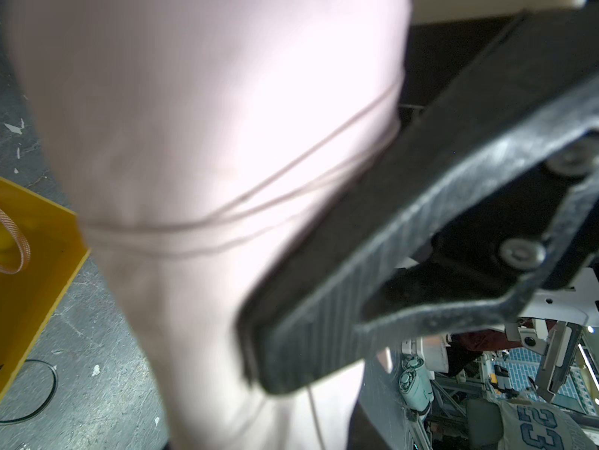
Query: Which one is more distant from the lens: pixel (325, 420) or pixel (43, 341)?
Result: pixel (43, 341)
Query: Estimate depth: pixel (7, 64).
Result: approximately 0.165 meters
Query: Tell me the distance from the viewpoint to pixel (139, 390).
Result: approximately 0.211 meters
